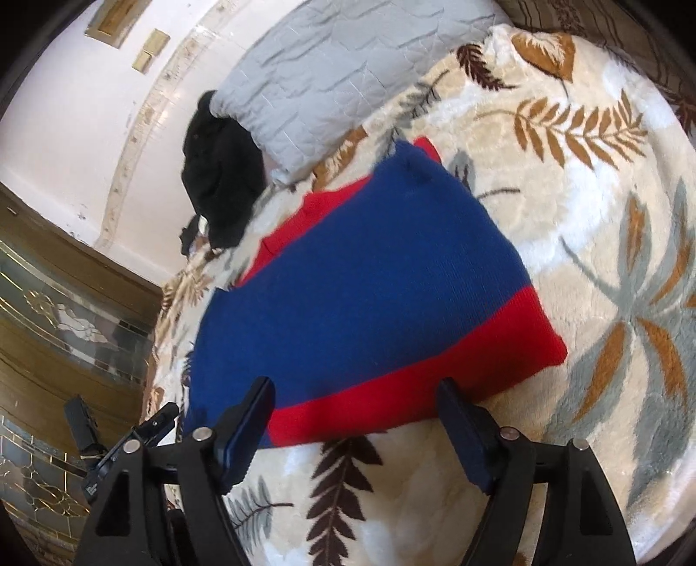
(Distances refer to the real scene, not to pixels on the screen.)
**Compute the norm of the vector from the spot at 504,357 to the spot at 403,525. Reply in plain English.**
Best guess: 105 millimeters.

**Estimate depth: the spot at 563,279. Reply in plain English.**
Estimated at 109 millimeters.

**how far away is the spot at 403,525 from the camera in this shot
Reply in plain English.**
Maybe 107 millimeters.

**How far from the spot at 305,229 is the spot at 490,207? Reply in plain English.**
Estimated: 217 millimeters.

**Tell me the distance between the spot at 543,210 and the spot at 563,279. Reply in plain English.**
The distance is about 54 millimeters.

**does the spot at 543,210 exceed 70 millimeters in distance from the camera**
yep

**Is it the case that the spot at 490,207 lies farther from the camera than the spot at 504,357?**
yep

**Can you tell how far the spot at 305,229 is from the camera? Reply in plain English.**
It's 313 millimeters away.

